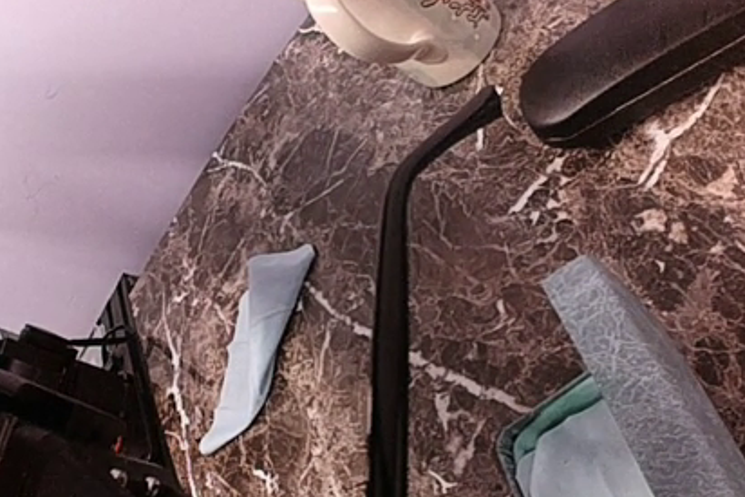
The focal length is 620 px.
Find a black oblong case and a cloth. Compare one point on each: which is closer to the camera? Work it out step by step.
Black oblong case: at (709, 13), depth ~ 21.8 cm
Cloth: at (279, 271), depth ~ 42.1 cm
Compare the depths: 21.8 < 42.1
Closer to the camera: black oblong case
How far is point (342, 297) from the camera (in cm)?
38.3
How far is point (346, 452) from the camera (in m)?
0.332
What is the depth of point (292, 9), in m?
0.619
